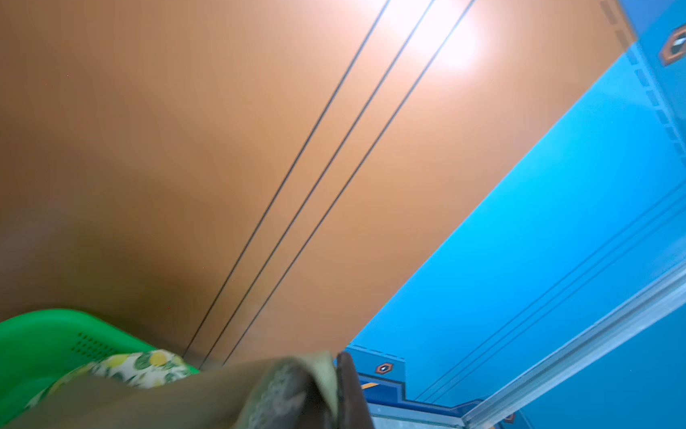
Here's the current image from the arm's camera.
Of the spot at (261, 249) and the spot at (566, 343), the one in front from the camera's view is the spot at (261, 249).
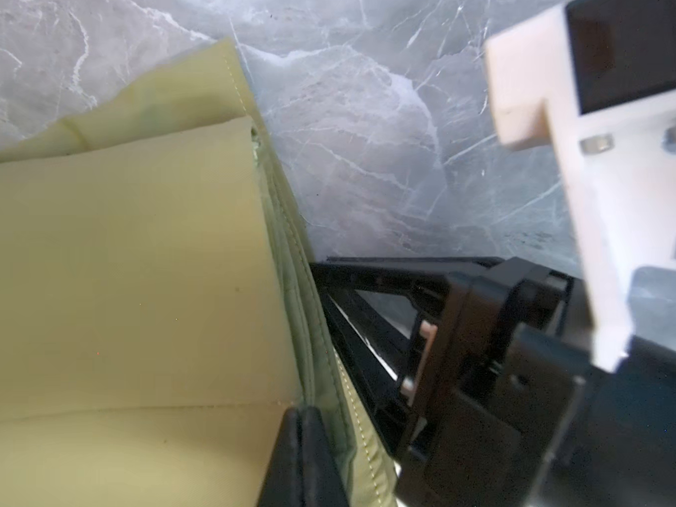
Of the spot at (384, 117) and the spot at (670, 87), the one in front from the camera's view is the spot at (670, 87).
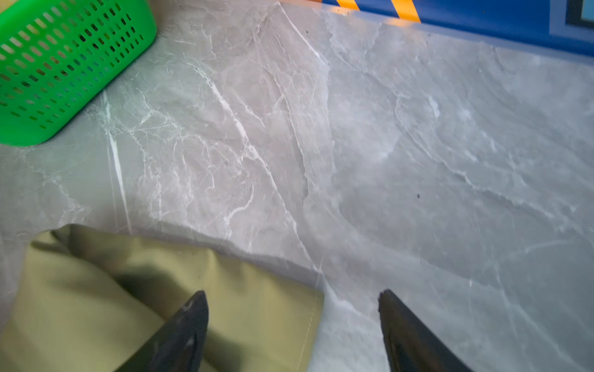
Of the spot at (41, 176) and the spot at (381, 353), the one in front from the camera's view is the spot at (381, 353).
